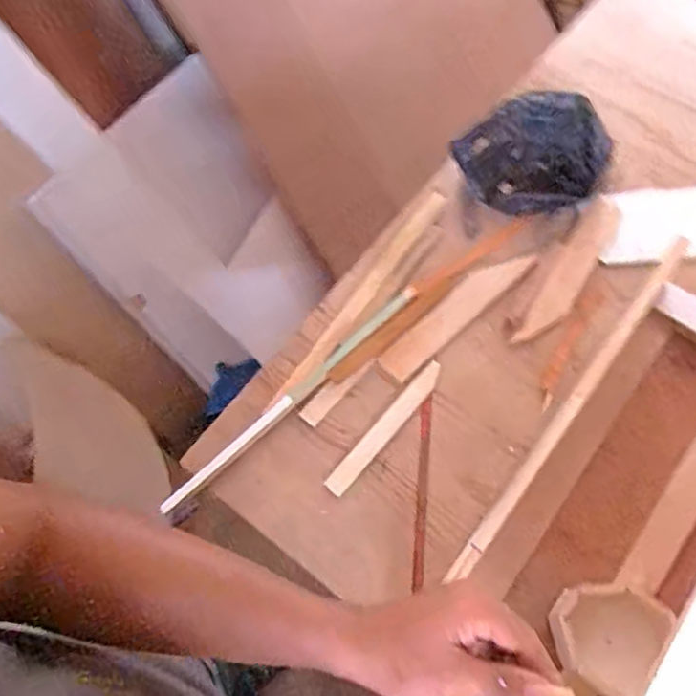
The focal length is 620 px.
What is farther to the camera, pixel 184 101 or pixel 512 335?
pixel 184 101

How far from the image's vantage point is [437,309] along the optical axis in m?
0.857

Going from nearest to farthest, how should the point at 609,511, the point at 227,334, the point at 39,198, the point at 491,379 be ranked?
the point at 609,511, the point at 491,379, the point at 39,198, the point at 227,334

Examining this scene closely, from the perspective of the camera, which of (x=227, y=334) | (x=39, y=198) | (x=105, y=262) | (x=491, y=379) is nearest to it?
(x=491, y=379)

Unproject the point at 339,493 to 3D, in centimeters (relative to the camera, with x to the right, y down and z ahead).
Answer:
(-1.0, 18.1, 77.0)

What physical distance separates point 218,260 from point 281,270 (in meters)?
0.160

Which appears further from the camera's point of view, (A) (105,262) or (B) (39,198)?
(A) (105,262)

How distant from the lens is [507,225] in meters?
0.906

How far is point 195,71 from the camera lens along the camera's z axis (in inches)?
47.47

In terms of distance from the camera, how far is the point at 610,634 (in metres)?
0.653

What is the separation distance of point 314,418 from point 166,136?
0.805m

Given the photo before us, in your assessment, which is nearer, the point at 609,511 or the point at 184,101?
the point at 609,511

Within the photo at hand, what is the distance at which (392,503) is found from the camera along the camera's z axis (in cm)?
76.0

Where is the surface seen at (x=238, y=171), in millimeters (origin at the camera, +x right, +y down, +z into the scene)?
(-246, -396, 1405)

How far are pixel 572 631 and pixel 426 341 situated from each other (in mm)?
385

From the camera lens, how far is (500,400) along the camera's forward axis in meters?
0.806

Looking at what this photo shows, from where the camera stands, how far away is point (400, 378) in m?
0.823

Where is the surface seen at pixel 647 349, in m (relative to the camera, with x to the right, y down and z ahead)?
(0.393, 0.002, 0.813)

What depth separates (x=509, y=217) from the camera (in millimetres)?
910

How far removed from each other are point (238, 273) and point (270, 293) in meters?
0.100

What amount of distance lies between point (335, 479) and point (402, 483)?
0.084m

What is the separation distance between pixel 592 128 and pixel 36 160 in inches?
37.42

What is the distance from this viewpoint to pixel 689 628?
43.5cm
